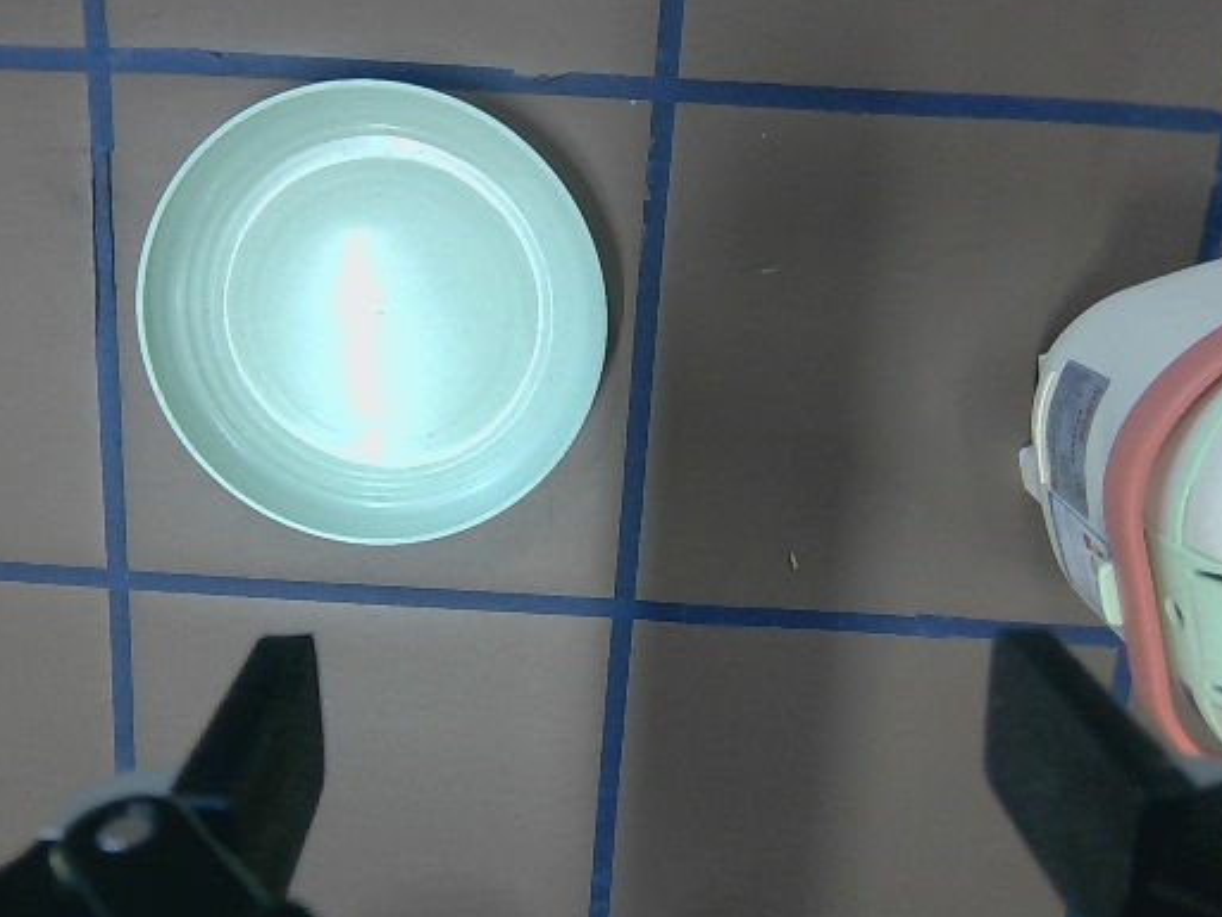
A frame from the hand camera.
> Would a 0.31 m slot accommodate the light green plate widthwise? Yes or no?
Yes.
